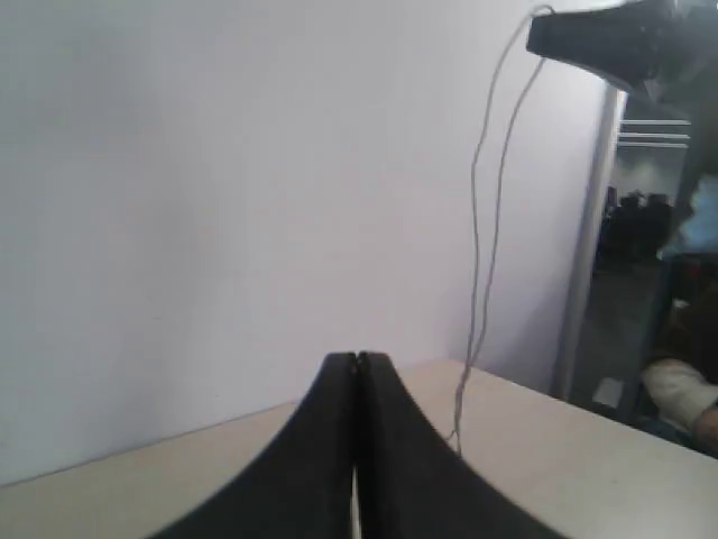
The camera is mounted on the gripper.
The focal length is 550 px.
<question>how about the pale wall seen at x=167, y=168, is it farther than 0.4 m from the camera
True or false?</question>
<answer>true</answer>
<question>how about the spot at x=148, y=345, is it farther than 1 m from the camera
True or false?</question>
<answer>false</answer>
<question>how about the spot at x=570, y=478, is it farther than 1 m from the camera
True or false?</question>
<answer>false</answer>
